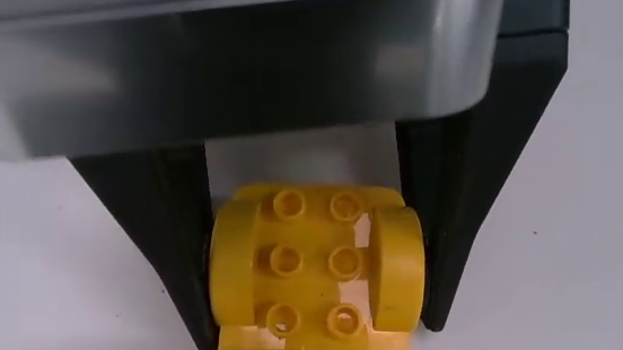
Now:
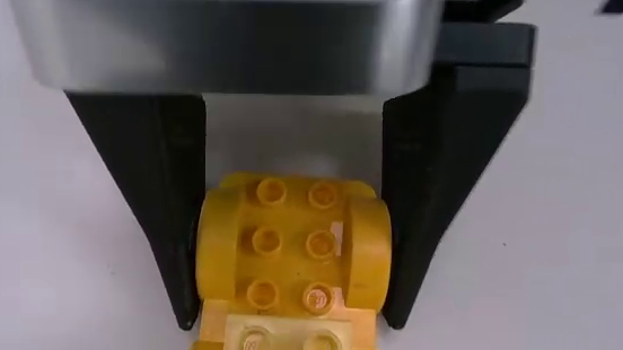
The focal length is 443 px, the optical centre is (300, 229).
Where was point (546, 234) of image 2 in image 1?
[574, 211]
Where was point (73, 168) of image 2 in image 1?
[58, 203]
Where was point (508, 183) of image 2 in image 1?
[526, 161]
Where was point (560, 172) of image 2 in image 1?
[580, 141]
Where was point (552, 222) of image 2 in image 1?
[579, 198]
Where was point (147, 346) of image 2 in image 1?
out of view
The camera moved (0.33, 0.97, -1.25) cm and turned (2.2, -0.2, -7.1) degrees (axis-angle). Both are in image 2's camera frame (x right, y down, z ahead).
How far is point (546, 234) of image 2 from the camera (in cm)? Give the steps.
Match in image 1: (574, 211)
Lens distortion: small
Corrected for the turn = (574, 211) rotated by (-2.2, 0.2, 7.1) degrees = (575, 262)
Parallax in x = 575 - 546 = 29 px
Pixels from centre = 575 - 300 = 275 px
Depth = (focal length × move right - pixels from centre × move ahead) / parallax = (443 × 0.33 - 275 × (-1.25)) / 29 = (146.19 - (-343.75)) / 29 = 489.94 / 29 = 16.9 cm
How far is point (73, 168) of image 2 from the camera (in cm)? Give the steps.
Match in image 1: (58, 203)
Lens distortion: small
Corrected for the turn = (58, 203) rotated by (-2.2, 0.2, 7.1) degrees = (65, 191)
Parallax in y = 191 - 168 = 23 px
Pixels from centre = 191 - 229 = -38 px
Depth = (focal length × move down - pixels from centre × move ahead) / parallax = (443 × 0.97 - (-38) × (-1.25)) / 23 = (429.71 - 47.5) / 23 = 382.21 / 23 = 16.6 cm
